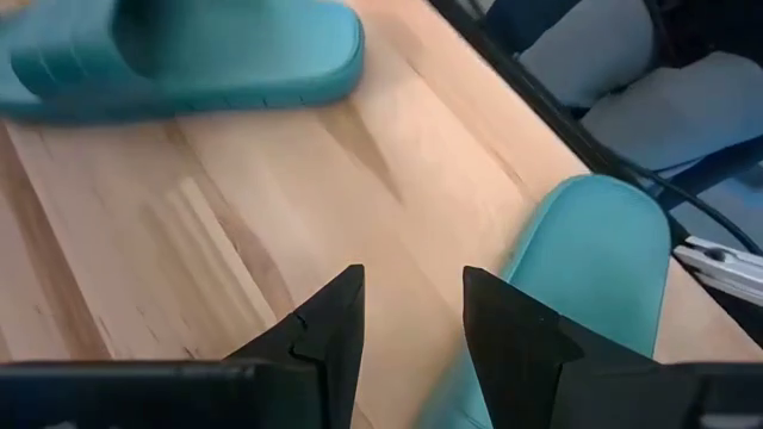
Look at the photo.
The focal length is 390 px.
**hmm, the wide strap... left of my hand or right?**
Left.

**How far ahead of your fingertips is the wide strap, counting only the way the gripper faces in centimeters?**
14.2 centimetres.

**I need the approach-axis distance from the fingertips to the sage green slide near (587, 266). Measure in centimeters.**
9.9 centimetres.

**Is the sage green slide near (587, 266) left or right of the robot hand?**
Right.

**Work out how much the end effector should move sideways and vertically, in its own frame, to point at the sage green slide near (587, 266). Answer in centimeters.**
10.4 centimetres to the right; 4.5 centimetres down.

